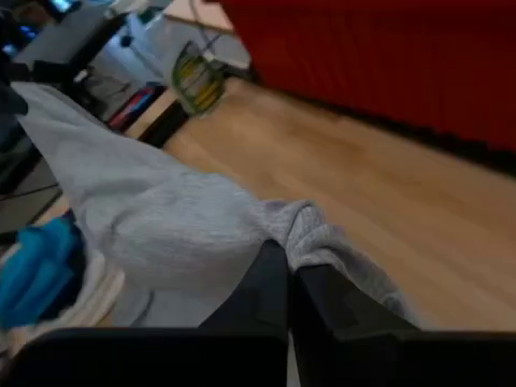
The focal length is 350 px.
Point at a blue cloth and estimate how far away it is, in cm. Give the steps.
Pixel: (36, 275)
Edge pixels: (11, 327), (63, 217)
Apparent size = sqrt((63 - 11)**2 + (327 - 217)**2) = 122 px
Actual size ~ 19.4 cm
Distance from the camera = focal length * actual size / apparent size = 350 * 19.4 / 122 = 55.7 cm
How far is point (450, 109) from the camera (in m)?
0.404
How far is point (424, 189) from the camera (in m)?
0.450
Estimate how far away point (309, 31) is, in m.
0.448
